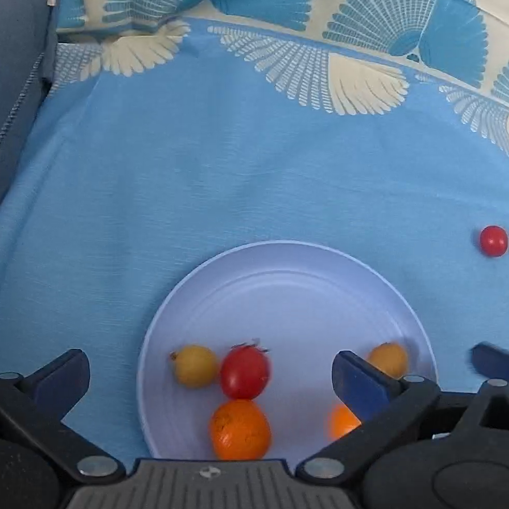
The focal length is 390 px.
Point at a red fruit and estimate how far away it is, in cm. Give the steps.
Pixel: (245, 367)
Endpoints: (220, 371), (270, 371)
Span in pixels = 270 - 220 = 50 px
Actual span ≈ 3.0 cm
Distance = focal length * actual span / span in pixels = 390 * 3.0 / 50 = 23.4 cm
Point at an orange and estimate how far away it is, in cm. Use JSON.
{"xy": [239, 428], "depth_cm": 18.9}
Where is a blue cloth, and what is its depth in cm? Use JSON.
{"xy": [153, 171], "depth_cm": 31.4}
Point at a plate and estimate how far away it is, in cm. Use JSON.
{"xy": [308, 302], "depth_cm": 26.0}
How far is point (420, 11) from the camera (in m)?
0.384
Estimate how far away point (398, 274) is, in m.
0.289
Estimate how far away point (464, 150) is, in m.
0.377
